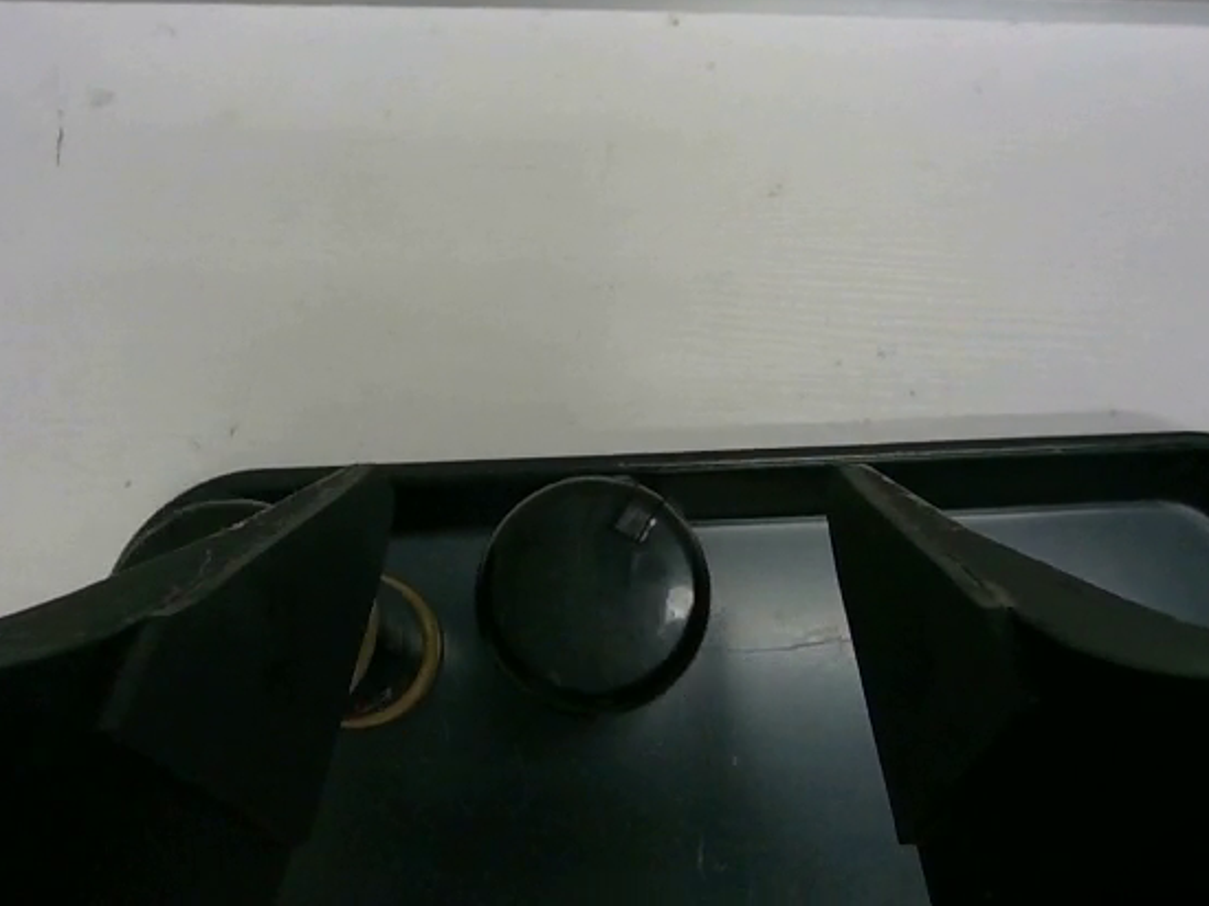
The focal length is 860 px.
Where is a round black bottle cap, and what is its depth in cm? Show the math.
Position in the image: (594, 590)
Edge pixels: (514, 511), (679, 676)
Size in pixels = √((679 - 514)² + (676 - 511)²) = 233 px
True size ≈ 4.0 cm
Distance = focal length · true size / size in pixels = 860 · 4.0 / 233 = 14.8 cm
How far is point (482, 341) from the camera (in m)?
0.280
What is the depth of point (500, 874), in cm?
22.5
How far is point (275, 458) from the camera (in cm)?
26.4
